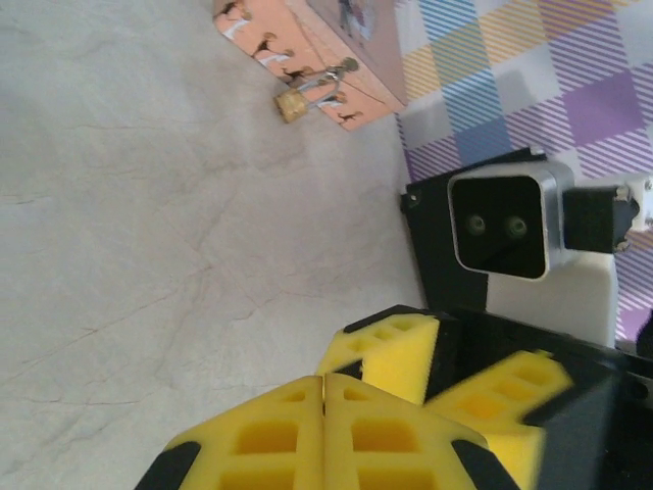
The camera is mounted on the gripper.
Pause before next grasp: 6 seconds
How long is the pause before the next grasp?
6 seconds

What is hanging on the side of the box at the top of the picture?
It is a small brass-coloured padlock.

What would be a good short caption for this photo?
Yellow gripper fingers near a padlocked box

I want to know how far the surface at (349, 406) is from the camera. Reply in plain English.
Depth: 73 mm.

how far away is the pink tin near (307, 42) from the surface at (349, 406)
Reply in plain English.
Around 390 mm.

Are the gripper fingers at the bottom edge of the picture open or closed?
The gripper is closed, with its two fingers touching.

